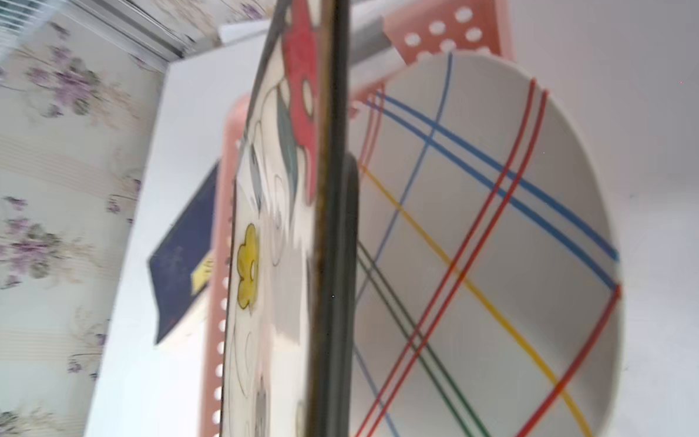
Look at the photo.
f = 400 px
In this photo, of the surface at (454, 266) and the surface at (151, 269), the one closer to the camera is the surface at (454, 266).
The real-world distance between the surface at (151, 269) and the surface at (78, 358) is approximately 21.2 centimeters.
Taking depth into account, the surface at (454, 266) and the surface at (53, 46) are 58.6 centimeters apart.
